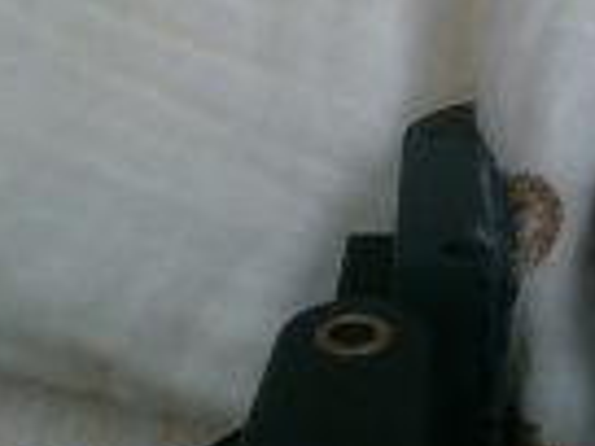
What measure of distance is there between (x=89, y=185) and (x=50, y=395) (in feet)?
0.08

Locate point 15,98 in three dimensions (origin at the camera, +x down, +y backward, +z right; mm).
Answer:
(-16, -123, -34)

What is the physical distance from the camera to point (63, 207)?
0.12 m

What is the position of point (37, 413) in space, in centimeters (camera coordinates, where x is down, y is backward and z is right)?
(2.1, -11.3, -2.8)

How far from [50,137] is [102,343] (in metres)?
0.03

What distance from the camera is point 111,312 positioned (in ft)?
0.38

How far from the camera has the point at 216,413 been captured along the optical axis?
0.320ft

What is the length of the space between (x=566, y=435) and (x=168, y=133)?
0.06 m

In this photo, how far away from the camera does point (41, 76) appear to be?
124 mm

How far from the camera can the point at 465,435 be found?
0.08m

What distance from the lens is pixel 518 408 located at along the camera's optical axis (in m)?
0.09

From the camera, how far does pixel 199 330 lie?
0.321 ft

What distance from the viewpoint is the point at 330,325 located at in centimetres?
7.3

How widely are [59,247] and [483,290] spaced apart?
0.06m

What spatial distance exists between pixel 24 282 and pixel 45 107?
0.072ft

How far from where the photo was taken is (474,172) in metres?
0.09

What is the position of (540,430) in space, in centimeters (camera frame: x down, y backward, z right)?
(1.8, -8.4, 2.2)
